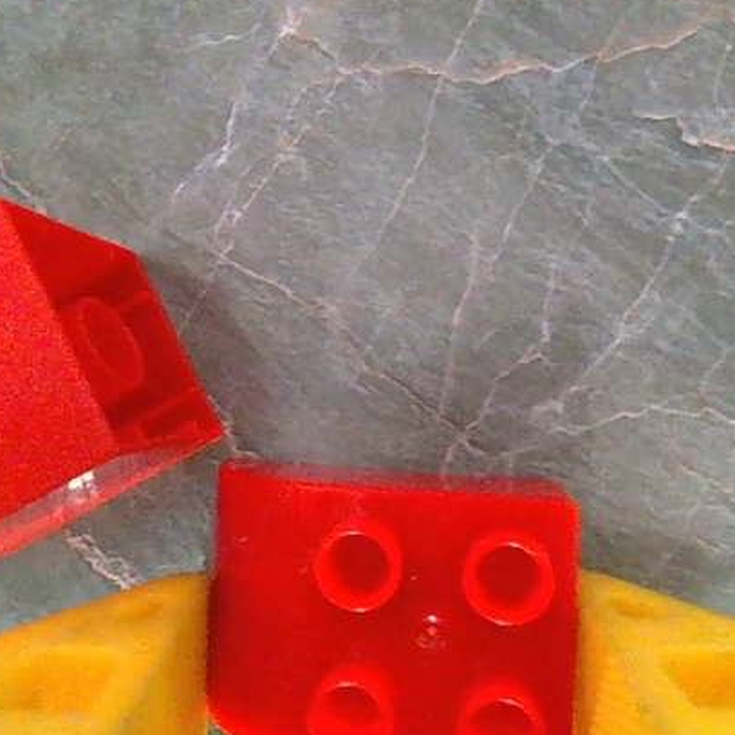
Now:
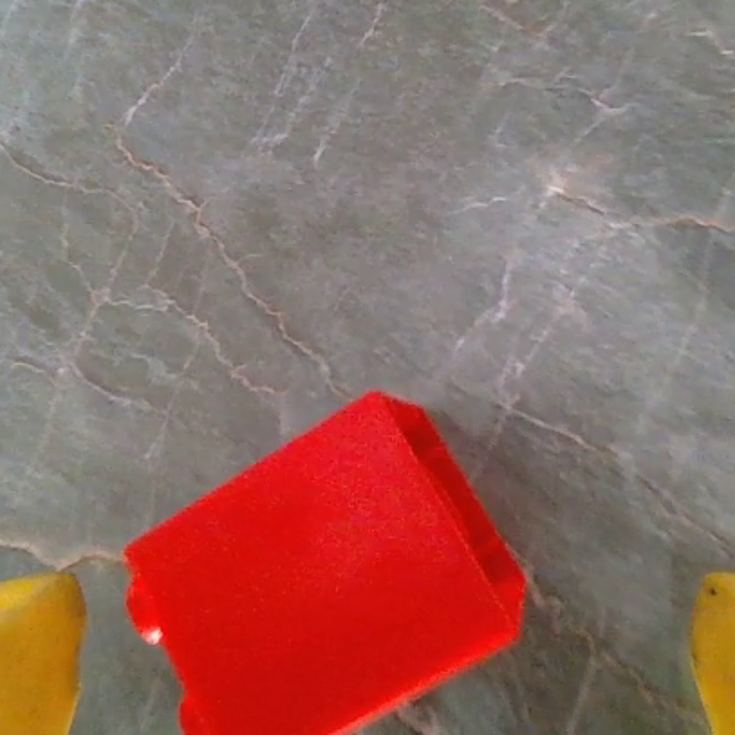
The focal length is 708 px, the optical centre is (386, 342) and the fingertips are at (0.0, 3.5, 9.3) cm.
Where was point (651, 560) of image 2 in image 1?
[346, 415]
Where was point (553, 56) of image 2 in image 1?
out of view
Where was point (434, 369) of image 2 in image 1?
[151, 214]
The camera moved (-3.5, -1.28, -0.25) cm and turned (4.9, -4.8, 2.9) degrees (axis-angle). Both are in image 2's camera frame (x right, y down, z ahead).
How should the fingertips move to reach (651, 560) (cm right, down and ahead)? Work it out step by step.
Same point in image 1: (346, 415)
Lens distortion: small
Without the rotation = (346, 415) rotated by (-4.9, 4.8, -2.9) degrees = (411, 477)
Disparity in x = 411 - 651 = -240 px
Pixels from centre = 411 - 386 = 25 px
Depth = (focal length · move right - pixels from centre · move ahead) / disparity = (708 · (-3.5) - 25 · (-0.25)) / (-240) = (-2478 - (-6.25)) / (-240) = -2471.75 / (-240) = 10.3 cm
Right of the camera = (x - centre x) · depth / focal length = (651 - 386) · 10.3 / 708 = 3.9 cm
Down from the camera = (y - centre y) · depth / focal length = (560 - 342) · 10.3 / 708 = 3.2 cm
Offset = (right, down, depth) - fingertips = (3.9, 3.2, 10.3) - (0.0, 3.5, 9.3) = (3.9, -0.3, 1.0) cm
Is that point where the fingertips would close? maybe
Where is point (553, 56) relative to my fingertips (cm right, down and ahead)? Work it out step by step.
Same point in image 1: out of view, so can't triangulate
Estimated depth ≈ 11.7 cm
Right of the camera = (x - centre x) · depth / focal length = (553 - 386) · 11.7 / 708 = 2.8 cm
Down from the camera = (y - centre y) · depth / focal length = (56 - 342) · 11.7 / 708 = -4.7 cm
Offset = (right, down, depth) - fingertips = (2.8, -4.7, 11.7) - (0.0, 3.5, 9.3) = (2.8, -8.2, 2.4) cm
Is that point where the fingertips would close? no
